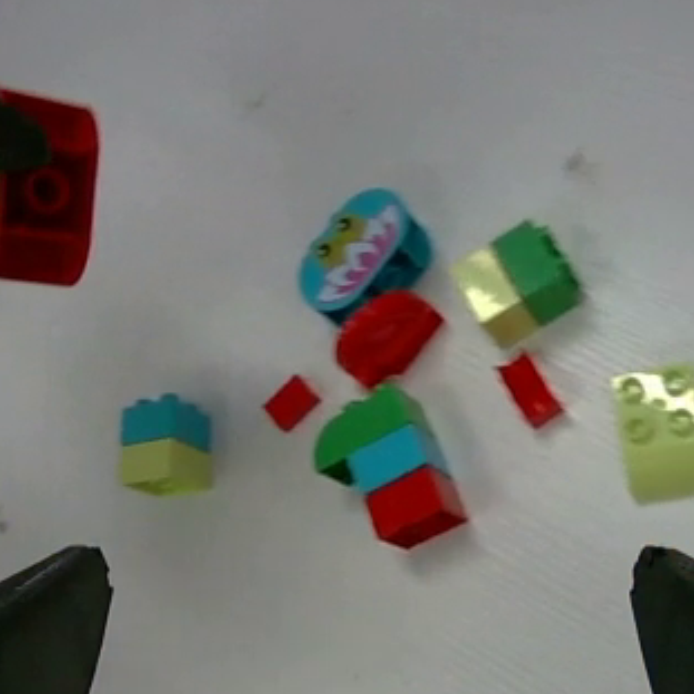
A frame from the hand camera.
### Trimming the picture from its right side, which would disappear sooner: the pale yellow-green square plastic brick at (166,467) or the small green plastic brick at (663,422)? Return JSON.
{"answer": "the small green plastic brick"}

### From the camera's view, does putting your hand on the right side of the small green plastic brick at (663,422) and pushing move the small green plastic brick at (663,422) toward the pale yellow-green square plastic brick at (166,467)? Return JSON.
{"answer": "yes"}

